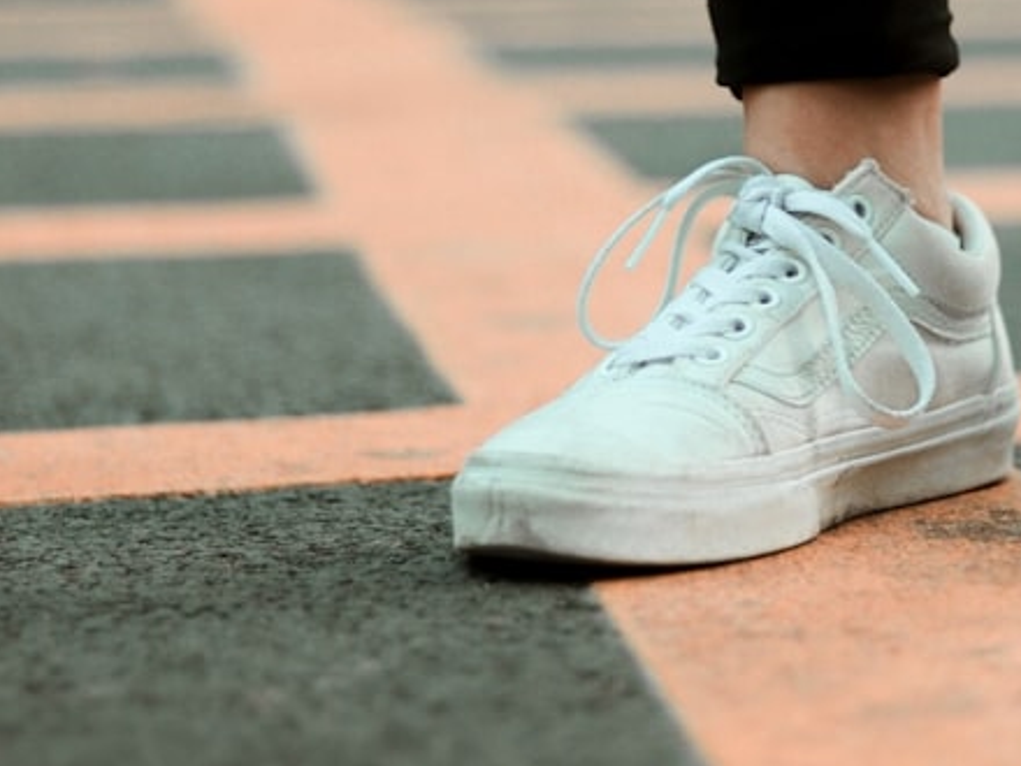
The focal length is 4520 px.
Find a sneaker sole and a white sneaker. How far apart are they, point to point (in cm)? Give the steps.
Sneaker sole: at (713, 507), depth ≈ 135.2 cm
White sneaker: at (764, 386), depth ≈ 139.0 cm
Difference across the image ≈ 3.7 cm
Depth difference = 139.0 − 135.2 = 3.8 cm
Straight-line distance = √(difference across the image² + depth difference²) = √(3.7² + 3.8²) = 5.3 cm
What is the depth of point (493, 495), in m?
1.329
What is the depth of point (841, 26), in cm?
139.5
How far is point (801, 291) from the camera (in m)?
1.409
